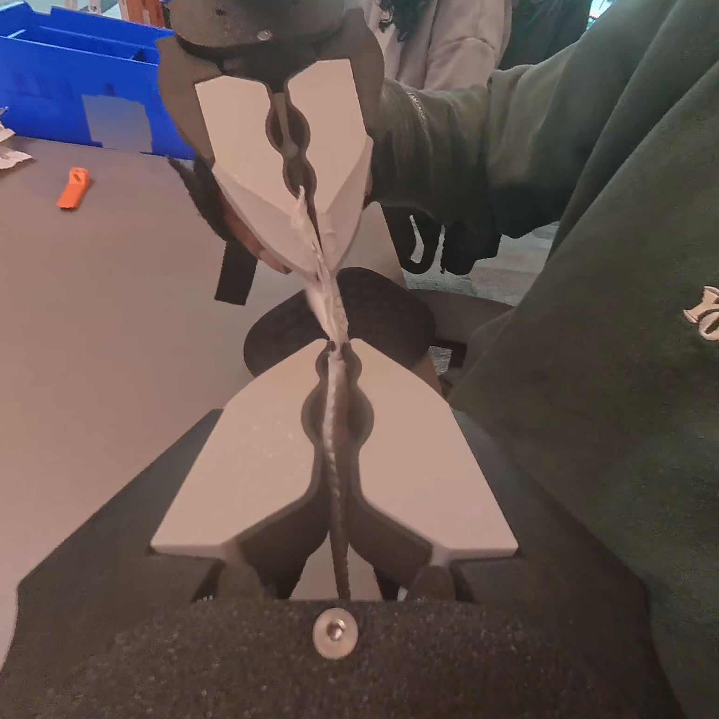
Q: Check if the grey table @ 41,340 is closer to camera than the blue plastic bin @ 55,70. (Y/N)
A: Y.
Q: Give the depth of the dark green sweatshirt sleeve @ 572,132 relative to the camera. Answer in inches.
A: It's 11.9 in away.
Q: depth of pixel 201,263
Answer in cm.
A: About 37.6 cm.
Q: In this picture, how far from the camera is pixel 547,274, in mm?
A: The camera is 252 mm from pixel 547,274.
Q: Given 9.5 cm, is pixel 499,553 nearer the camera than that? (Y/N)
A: Y.
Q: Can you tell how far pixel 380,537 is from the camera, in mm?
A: It's about 67 mm away.
